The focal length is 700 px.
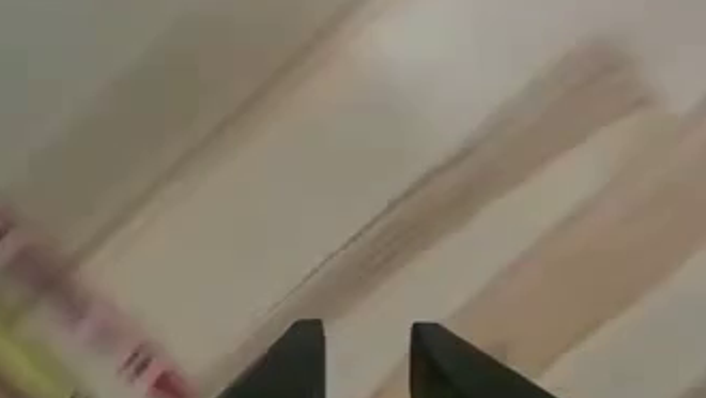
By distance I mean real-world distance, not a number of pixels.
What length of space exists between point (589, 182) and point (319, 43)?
0.101m

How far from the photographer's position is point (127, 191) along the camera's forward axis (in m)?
0.212

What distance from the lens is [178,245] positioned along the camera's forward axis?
0.717 ft

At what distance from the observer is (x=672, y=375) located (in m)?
0.260

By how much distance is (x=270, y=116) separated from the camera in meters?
0.214

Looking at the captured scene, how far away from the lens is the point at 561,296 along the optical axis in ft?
0.804

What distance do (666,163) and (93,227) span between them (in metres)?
0.189

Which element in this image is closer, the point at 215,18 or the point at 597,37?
the point at 215,18

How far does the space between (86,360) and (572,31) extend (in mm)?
189

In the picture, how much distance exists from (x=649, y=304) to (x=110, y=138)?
19.3cm

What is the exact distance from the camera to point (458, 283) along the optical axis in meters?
0.238

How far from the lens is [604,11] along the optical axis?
0.224m

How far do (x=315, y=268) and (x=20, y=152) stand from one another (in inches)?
3.88

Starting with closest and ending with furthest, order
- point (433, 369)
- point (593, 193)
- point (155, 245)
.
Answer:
point (433, 369) < point (155, 245) < point (593, 193)

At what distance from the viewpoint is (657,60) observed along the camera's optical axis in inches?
9.08

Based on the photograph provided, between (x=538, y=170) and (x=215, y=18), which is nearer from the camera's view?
(x=215, y=18)

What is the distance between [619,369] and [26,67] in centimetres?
22.5

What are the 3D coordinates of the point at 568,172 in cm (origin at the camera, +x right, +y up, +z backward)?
(7.0, 0.9, -23.5)

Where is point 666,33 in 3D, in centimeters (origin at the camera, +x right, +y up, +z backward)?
(9.9, 5.3, -22.9)

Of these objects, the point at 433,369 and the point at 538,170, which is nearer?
the point at 433,369

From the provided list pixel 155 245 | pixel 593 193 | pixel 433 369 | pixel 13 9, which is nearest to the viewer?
pixel 433 369

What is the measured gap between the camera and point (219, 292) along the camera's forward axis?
0.736 feet

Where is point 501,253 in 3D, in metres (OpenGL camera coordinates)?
(0.050, -0.019, -0.238)
